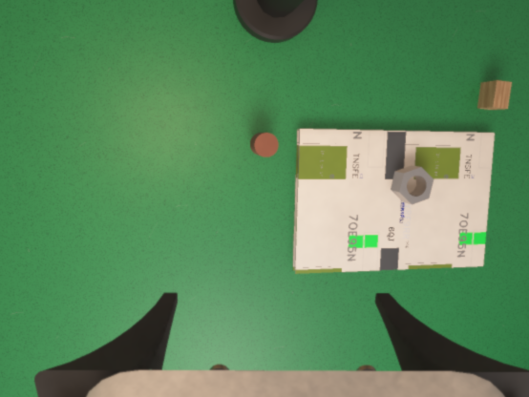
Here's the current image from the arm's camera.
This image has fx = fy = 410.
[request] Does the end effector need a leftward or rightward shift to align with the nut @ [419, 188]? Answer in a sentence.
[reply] That's right.
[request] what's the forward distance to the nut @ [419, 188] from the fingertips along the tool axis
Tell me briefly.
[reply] 319 millimetres ahead.
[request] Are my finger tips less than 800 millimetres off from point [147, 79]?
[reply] yes
